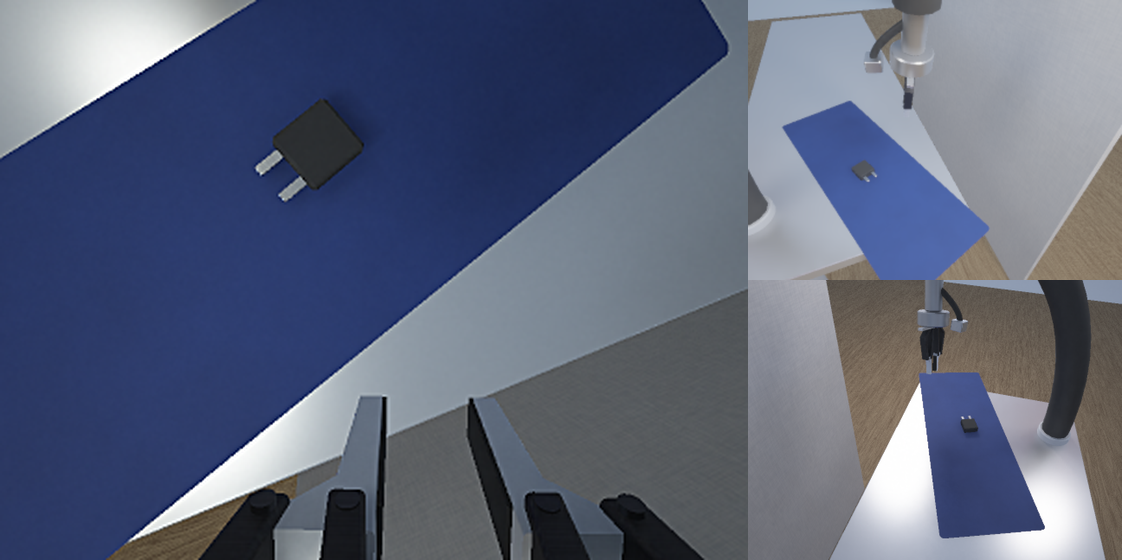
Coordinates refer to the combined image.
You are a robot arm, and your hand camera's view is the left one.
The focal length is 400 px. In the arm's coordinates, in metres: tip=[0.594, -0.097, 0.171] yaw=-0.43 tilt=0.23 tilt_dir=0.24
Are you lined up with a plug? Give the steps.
Plug: pixel (314, 147)
Where the gripper would land: (365, 320)
Offset right in the picture ≈ -0.035 m
Offset up in the picture ≈ 0.113 m
Picture right, in the arm's axes = (cos(yaw), sin(yaw)) = (cos(-0.43), sin(-0.43)) = (0.909, -0.417)
Picture up, in the arm's axes = (-sin(yaw), cos(yaw)) = (0.417, 0.909)
Move = offset right × picture right + offset up × picture up = -0.035 × (0.909, -0.417) + 0.113 × (0.417, 0.909) = (0.015, 0.117) m
New position = tip + move = (0.594, -0.097) + (0.015, 0.117) = (0.609, 0.020) m
Distance to move = √(0.015² + 0.117²) = 0.118 m
Lined up (within 0.02 m)? 0.118 ≥ 0.02, so no
